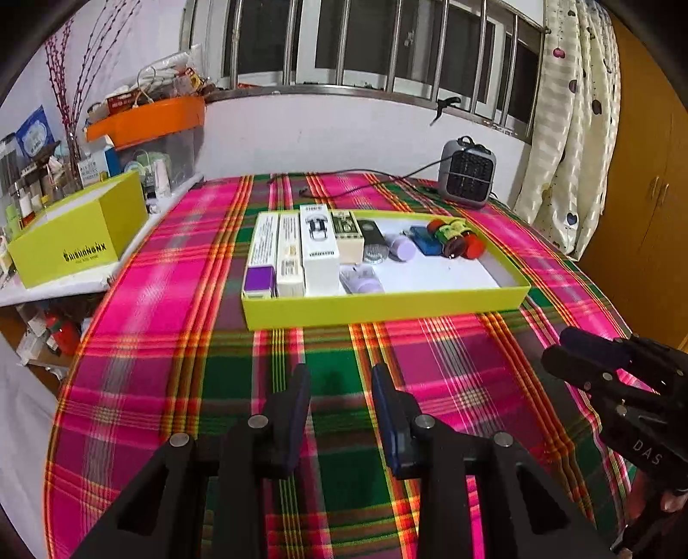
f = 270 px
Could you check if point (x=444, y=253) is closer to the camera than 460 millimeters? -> yes
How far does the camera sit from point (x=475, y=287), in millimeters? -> 267 millimeters
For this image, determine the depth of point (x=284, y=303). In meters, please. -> 0.188 meters
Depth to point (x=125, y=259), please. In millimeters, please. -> 264 millimeters
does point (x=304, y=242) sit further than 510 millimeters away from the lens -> no
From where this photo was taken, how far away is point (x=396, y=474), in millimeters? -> 66 millimeters
